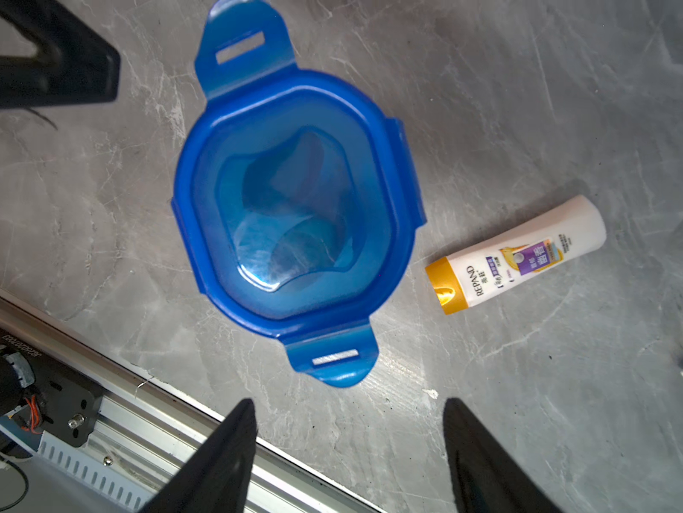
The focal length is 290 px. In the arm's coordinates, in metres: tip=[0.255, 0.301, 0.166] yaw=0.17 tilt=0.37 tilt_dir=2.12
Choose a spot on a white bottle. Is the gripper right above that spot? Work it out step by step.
White bottle: pixel (488, 268)
Where the gripper would land: (356, 392)
Error right in the image: about 0.082 m
Error up in the image: about 0.026 m
Image right, in the arm's axes = (cos(yaw), sin(yaw)) = (cos(0.17), sin(0.17)) = (0.986, 0.169)
Image up, in the arm's axes = (-sin(yaw), cos(yaw)) = (-0.169, 0.986)
Move = error right * image right + error up * image up = 0.082 * (0.986, 0.169) + 0.026 * (-0.169, 0.986) = (0.076, 0.039) m
New position = tip + move = (0.255, 0.301) + (0.076, 0.039) = (0.331, 0.340) m
Length of the move = sqrt(0.076^2 + 0.039^2) = 0.085 m
Lined up (within 0.02 m)? 0.085 >= 0.02, so no
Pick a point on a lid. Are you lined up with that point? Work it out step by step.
Lid: pixel (263, 252)
Where the gripper would land: (356, 392)
Error right in the image: about -0.033 m
Error up in the image: about 0.048 m
Image right, in the arm's axes = (cos(yaw), sin(yaw)) = (cos(0.17), sin(0.17)) = (0.986, 0.169)
Image up, in the arm's axes = (-sin(yaw), cos(yaw)) = (-0.169, 0.986)
Move = error right * image right + error up * image up = -0.033 * (0.986, 0.169) + 0.048 * (-0.169, 0.986) = (-0.041, 0.042) m
New position = tip + move = (0.255, 0.301) + (-0.041, 0.042) = (0.214, 0.343) m
Length of the move = sqrt((-0.041)^2 + 0.042^2) = 0.059 m
Lined up (within 0.02 m)? 0.059 >= 0.02, so no
